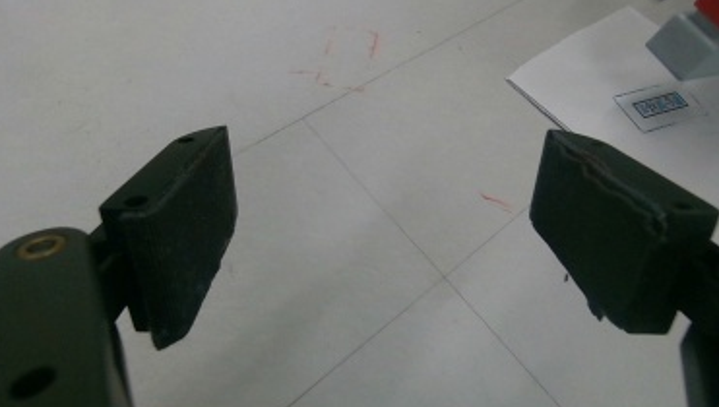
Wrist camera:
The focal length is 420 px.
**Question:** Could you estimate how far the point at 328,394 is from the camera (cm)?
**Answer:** approximately 13.6 cm

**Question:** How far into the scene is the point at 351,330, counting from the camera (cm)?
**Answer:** approximately 14.7 cm

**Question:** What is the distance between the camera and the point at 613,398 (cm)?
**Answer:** approximately 14.3 cm

